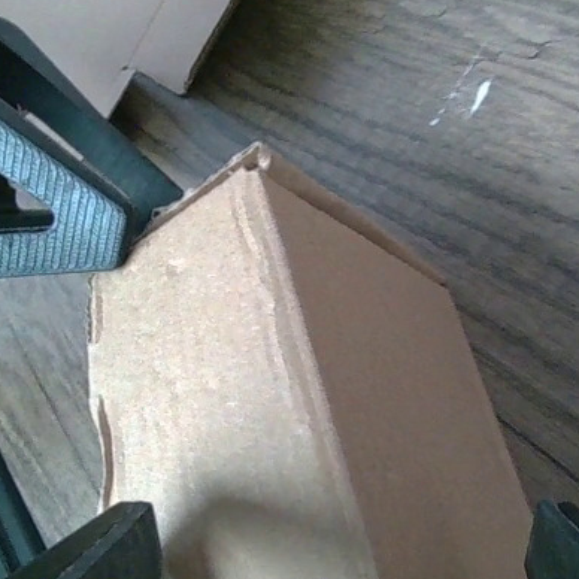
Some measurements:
With the small white scratch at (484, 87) held still, would the gripper need to move right to line up with it? Yes or no? yes
Looking at the small white scratch, would the cardboard at (288, 397) have to come closer to the camera or go farther from it to end up there? farther
Judging by the photo, is the small white scratch more to the left or more to the right than the cardboard at (288, 397)? right
Looking at the picture, is the cardboard at (288, 397) down or up from the small white scratch? Just say which. down
